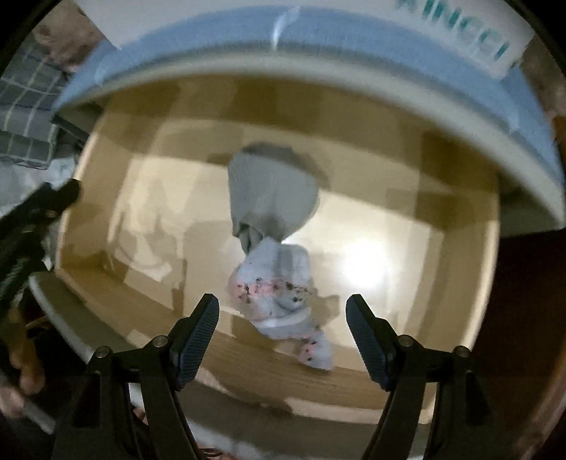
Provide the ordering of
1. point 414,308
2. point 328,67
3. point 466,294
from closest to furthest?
point 328,67, point 466,294, point 414,308

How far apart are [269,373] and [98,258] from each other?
0.246 m

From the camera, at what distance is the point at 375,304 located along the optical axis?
0.184m

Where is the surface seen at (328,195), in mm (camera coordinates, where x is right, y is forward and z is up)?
(43, 196, 42)

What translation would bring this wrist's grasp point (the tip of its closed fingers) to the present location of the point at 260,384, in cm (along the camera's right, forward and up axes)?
(-1.7, 0.4, -6.8)

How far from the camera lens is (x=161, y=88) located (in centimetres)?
21.0

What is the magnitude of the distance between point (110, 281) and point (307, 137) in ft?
0.925

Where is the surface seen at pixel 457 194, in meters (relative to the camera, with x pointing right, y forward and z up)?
(0.190, 0.175, 0.049)

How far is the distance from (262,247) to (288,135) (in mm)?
122

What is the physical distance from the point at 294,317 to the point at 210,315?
75 millimetres

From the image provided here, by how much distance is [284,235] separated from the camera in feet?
0.566

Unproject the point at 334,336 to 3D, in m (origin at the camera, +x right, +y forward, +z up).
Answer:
(0.049, 0.185, -0.089)

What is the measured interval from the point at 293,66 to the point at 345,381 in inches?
8.82

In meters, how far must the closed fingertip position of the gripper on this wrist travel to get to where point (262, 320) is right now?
0.037

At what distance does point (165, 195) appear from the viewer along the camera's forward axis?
0.212 meters

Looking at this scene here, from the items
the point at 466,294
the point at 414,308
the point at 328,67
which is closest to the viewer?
the point at 328,67

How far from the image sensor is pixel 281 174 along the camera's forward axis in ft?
0.538

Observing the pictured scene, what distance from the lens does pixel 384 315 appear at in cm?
18.2

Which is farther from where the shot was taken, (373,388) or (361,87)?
(373,388)

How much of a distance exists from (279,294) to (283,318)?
0.064ft

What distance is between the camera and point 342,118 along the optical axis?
0.200 metres

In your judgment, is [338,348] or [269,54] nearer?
[269,54]

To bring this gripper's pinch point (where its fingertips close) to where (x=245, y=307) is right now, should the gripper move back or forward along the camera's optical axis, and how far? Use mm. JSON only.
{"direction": "forward", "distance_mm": 29}

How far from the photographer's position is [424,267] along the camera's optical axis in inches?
7.12

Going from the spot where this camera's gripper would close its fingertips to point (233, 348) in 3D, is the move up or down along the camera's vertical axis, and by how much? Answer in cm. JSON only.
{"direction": "down", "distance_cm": 6.1}

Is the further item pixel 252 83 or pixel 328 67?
pixel 252 83

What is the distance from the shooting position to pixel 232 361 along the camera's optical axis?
6.15 inches
